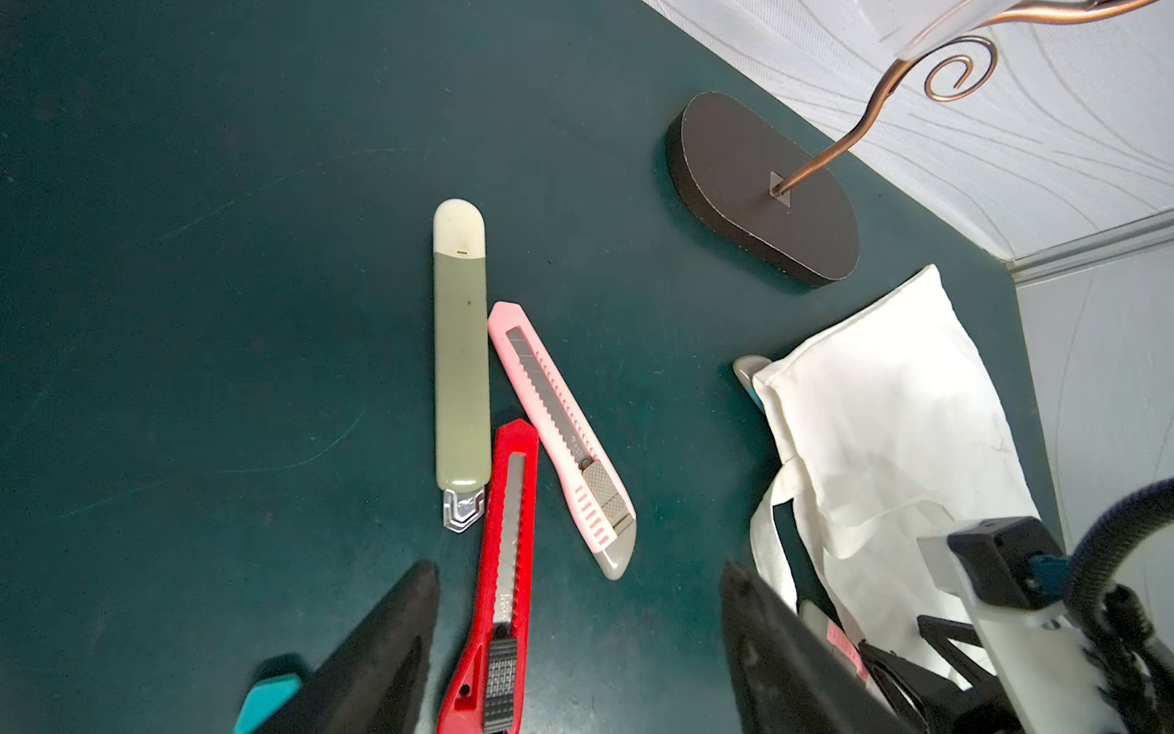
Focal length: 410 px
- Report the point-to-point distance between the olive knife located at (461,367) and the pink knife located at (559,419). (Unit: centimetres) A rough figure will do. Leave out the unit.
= 6
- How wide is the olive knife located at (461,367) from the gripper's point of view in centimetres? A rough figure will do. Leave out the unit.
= 3
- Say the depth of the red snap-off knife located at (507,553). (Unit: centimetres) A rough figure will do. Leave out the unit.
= 21
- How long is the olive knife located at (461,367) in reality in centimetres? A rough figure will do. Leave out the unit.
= 16
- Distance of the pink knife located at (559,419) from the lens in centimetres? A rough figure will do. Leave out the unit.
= 23
